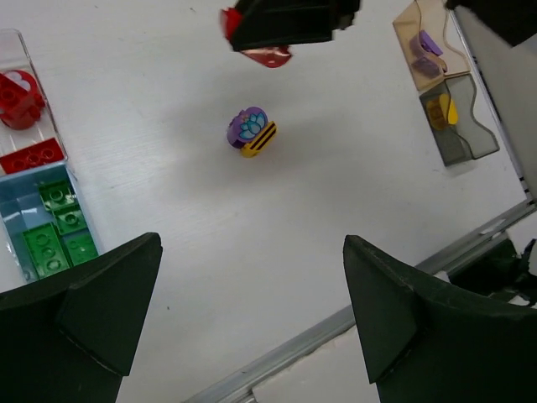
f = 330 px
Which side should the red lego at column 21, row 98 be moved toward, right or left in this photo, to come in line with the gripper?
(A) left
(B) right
(B)
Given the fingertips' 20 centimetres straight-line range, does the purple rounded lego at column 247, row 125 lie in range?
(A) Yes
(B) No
(B)
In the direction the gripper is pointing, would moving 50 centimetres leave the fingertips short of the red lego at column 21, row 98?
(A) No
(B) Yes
(A)
